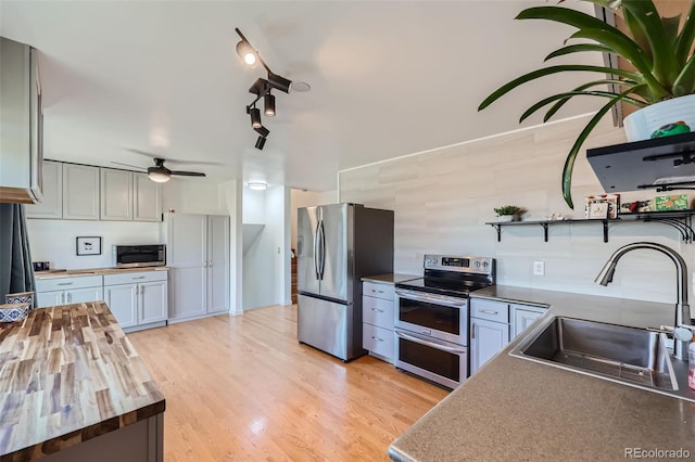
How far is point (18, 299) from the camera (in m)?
1.940
